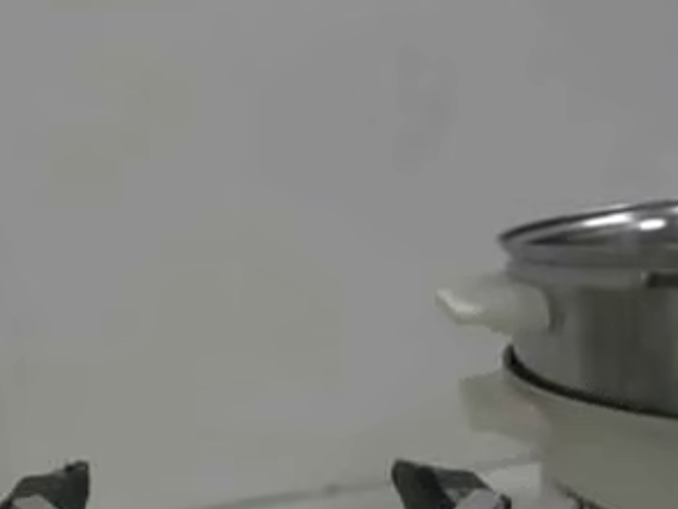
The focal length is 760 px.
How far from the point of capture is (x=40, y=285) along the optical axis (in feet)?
2.023

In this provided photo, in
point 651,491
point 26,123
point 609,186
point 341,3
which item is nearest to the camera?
point 651,491

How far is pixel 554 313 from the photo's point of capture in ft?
1.247

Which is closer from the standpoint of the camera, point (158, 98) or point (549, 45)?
point (158, 98)

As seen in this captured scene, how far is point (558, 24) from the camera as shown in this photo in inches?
27.34

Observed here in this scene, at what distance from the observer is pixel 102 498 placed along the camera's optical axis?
0.641 meters

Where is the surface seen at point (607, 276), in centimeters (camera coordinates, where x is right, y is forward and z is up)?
(11.3, 35.2, -1.0)

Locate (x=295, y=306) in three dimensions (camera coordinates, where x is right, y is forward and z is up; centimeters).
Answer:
(-4.1, 66.5, -4.6)

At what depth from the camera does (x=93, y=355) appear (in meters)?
0.630

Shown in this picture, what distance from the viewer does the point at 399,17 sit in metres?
0.666

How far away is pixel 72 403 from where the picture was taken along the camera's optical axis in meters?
0.629

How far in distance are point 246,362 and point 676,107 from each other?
1.420 ft

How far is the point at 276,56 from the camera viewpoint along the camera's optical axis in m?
0.647

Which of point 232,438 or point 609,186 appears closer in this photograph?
point 232,438

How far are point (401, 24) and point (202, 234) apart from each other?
24.3 centimetres

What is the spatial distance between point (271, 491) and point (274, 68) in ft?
1.216

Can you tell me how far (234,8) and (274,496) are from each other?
1.390ft

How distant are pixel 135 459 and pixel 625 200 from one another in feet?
1.601

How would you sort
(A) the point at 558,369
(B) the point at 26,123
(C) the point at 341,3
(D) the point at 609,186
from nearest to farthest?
(A) the point at 558,369 → (B) the point at 26,123 → (C) the point at 341,3 → (D) the point at 609,186

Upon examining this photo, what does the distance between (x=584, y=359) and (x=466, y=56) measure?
0.379m

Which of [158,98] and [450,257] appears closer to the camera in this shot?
[158,98]

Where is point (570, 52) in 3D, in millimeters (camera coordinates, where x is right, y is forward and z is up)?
(191, 698, 171)

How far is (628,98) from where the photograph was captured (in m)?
0.713
